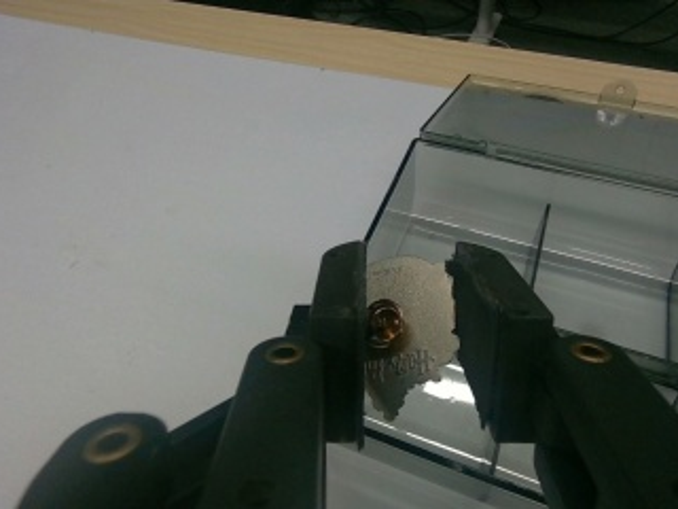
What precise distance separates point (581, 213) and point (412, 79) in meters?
0.167

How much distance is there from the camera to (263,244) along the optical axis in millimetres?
228

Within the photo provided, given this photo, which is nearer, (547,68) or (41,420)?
(41,420)

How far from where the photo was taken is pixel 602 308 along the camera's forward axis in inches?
7.34

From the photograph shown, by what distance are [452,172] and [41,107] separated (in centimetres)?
28.5

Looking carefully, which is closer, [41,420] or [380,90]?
[41,420]

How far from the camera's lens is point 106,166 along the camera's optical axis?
0.906ft

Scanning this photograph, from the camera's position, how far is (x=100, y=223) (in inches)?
9.73

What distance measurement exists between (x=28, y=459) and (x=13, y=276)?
0.095m

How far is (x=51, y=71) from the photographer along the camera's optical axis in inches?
13.78

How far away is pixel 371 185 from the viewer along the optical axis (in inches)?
9.74

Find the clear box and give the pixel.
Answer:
(607, 244)

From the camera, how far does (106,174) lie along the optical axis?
0.891 feet

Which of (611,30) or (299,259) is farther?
(611,30)

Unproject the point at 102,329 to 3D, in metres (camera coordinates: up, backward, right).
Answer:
(-0.033, -0.207, -0.103)

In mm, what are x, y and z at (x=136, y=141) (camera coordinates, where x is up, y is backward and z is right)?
(69, -289, -123)

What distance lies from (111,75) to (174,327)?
0.751ft

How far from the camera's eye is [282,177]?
25.7cm
